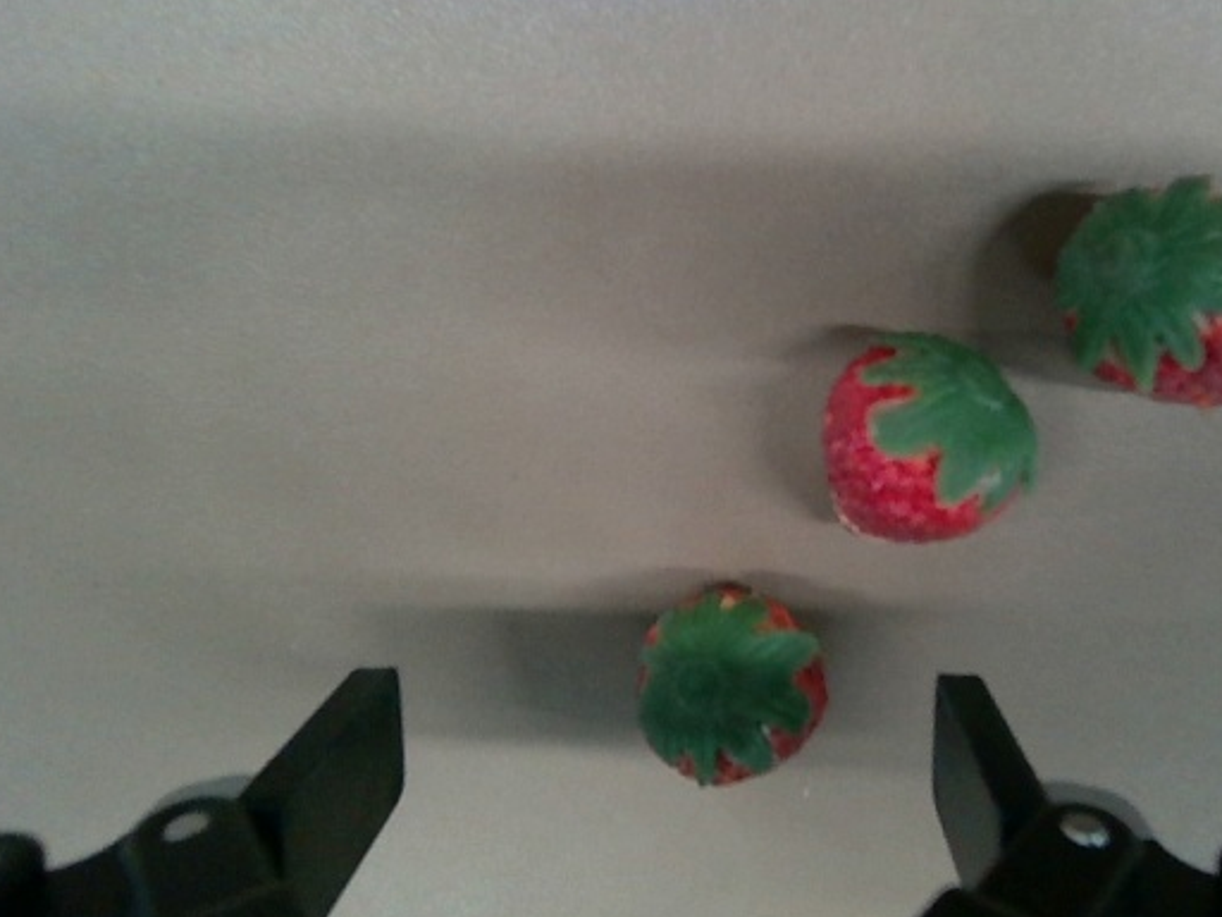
1. The tiny red strawberry located at (729, 672): how wide in millimetres?
30
2. Need depth of the tiny red strawberry located at (729, 672) from the camera. (in millimetres)
143
